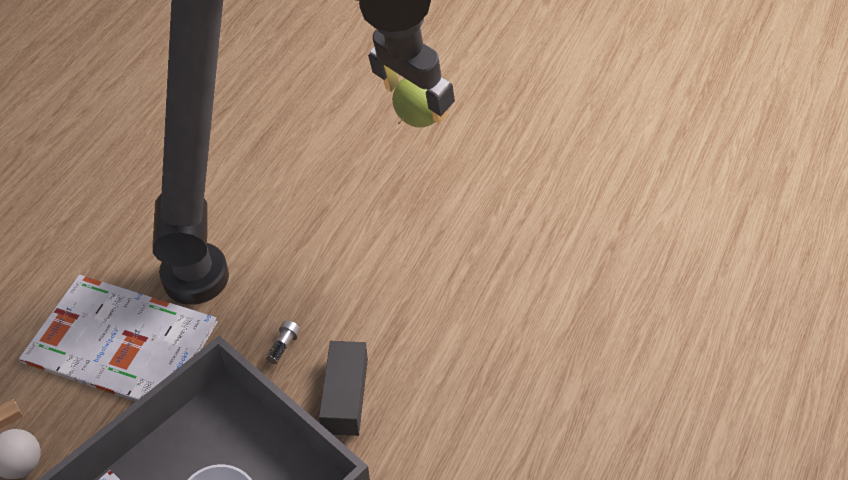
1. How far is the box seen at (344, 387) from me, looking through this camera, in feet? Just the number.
4.8
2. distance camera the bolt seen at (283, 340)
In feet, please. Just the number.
5.1
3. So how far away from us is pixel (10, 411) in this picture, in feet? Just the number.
4.9
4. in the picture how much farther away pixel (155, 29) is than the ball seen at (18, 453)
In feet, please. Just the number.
2.1
